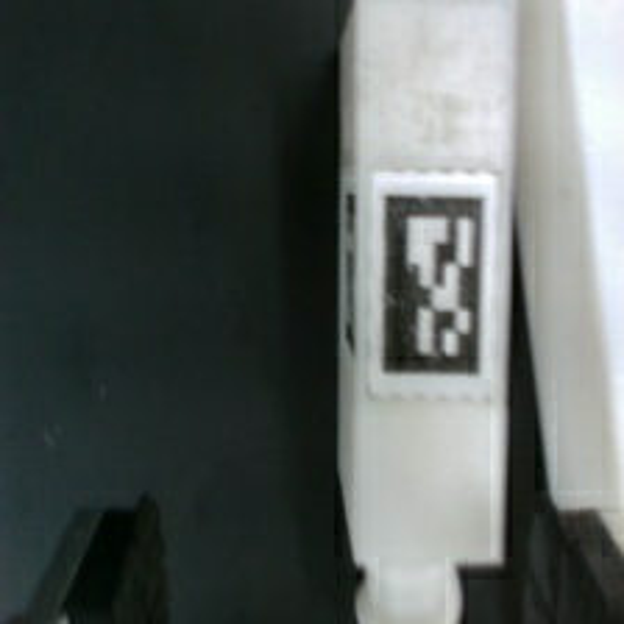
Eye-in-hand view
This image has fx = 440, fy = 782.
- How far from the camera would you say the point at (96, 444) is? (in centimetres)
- I'd say 11.3 cm.
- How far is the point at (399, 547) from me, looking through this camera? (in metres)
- Around 0.088 m.
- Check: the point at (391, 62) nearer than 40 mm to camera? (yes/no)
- no
